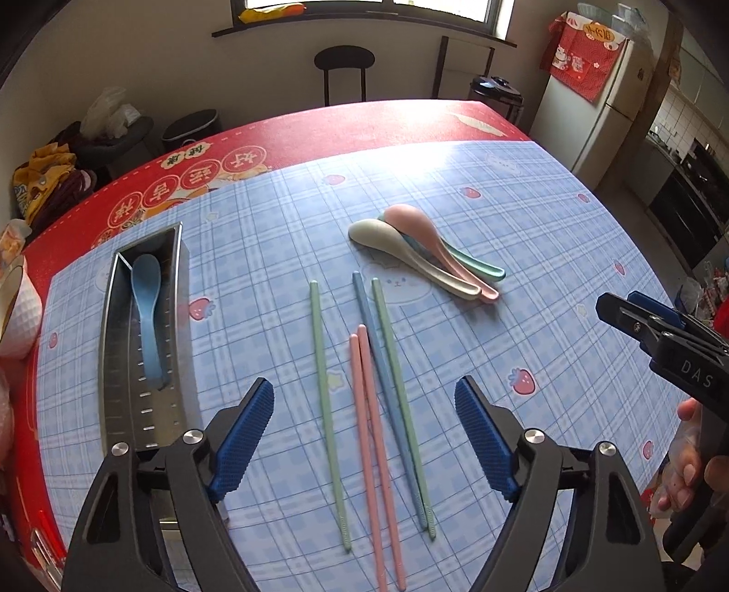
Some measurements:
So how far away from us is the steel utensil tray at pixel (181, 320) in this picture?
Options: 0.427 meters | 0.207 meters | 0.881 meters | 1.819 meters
0.207 meters
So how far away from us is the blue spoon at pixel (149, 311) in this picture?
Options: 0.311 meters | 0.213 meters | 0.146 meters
0.213 meters
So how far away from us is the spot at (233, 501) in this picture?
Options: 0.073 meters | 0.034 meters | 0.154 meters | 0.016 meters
0.154 meters
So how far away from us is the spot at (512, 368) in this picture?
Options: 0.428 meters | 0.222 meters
0.222 meters
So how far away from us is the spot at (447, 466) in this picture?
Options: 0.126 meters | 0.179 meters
0.179 meters
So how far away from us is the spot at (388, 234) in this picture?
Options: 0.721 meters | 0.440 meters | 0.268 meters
0.268 meters
